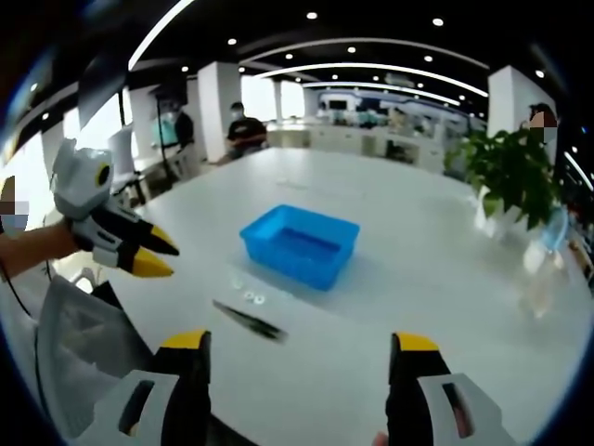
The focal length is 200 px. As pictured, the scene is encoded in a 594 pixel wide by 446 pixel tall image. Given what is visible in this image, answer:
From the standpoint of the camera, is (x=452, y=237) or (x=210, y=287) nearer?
(x=210, y=287)

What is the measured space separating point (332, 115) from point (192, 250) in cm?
497.3

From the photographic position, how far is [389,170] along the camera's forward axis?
0.78 m

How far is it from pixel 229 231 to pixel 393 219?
0.39 meters

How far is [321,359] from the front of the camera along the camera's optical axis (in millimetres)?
199

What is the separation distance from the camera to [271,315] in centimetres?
25.2

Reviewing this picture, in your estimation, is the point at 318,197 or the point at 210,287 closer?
the point at 210,287

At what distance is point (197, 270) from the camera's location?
0.32m

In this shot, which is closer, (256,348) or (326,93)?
(256,348)

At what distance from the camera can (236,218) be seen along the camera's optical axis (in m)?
0.47

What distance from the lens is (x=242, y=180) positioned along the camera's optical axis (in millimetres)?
691

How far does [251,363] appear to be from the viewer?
0.635 ft

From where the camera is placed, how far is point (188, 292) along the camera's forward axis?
0.921 feet

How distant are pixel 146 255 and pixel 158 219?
457mm

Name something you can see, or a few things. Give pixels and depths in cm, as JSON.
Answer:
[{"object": "blue container", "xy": [302, 243], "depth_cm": 37.1}]

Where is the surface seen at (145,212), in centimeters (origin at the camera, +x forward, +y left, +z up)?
(55.2, 55.9, 8.9)

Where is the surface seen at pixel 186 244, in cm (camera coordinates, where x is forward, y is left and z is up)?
(38.7, 25.1, -1.8)

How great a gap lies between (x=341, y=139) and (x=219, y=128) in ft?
8.10
